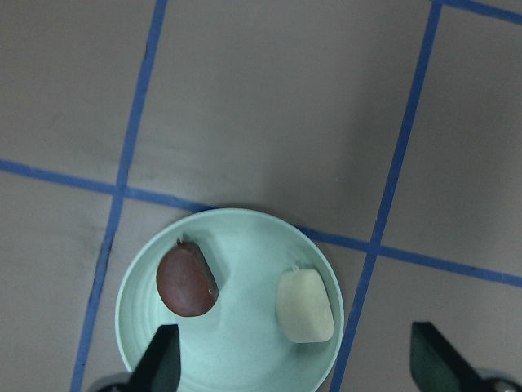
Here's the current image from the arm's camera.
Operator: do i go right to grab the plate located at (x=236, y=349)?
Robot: No
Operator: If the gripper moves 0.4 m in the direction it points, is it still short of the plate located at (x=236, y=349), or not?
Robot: No
